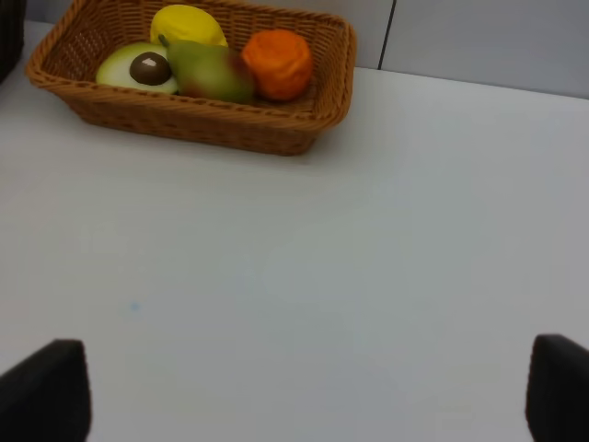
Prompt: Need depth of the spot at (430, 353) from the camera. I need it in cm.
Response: I'd estimate 41.8 cm.

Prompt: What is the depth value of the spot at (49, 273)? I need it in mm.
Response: Approximately 438 mm.

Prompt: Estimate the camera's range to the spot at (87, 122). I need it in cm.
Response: Looks like 54.8 cm.

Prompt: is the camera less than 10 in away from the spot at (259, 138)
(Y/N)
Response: N

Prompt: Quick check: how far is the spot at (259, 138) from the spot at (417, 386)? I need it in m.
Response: Around 0.262 m, point to point.

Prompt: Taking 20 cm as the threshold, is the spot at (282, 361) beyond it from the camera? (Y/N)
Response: Y

